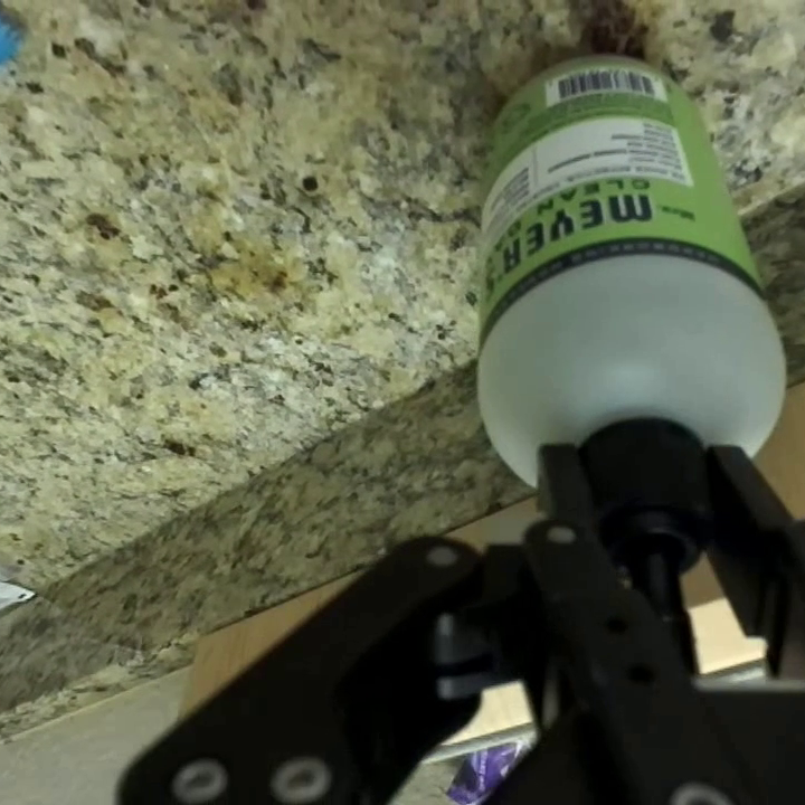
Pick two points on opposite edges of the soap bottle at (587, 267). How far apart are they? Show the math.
Physical size ≈ 5.9 cm
Edge pixels: (481, 283), (746, 244)
Size in pixels = √((746 − 481)² + (283 − 244)²) = 268 px
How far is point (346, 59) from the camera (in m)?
0.24
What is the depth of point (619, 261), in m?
0.17
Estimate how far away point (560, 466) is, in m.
0.15
